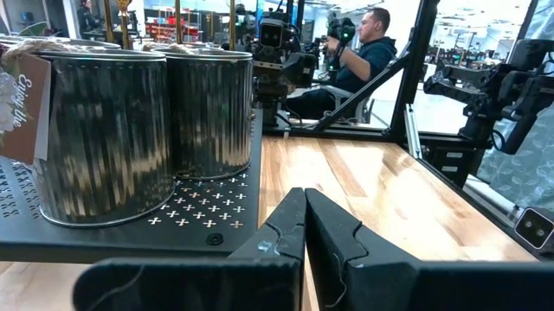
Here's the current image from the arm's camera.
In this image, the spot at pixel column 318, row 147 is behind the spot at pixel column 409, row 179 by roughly 146 millimetres.
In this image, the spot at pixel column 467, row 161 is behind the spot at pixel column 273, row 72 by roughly 339 millimetres.
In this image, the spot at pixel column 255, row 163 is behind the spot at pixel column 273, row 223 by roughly 168 millimetres.
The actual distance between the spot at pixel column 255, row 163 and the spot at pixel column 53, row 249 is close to 146 millimetres.
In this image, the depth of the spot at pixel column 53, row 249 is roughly 142 millimetres.
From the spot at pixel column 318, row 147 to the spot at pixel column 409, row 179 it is 242 millimetres.
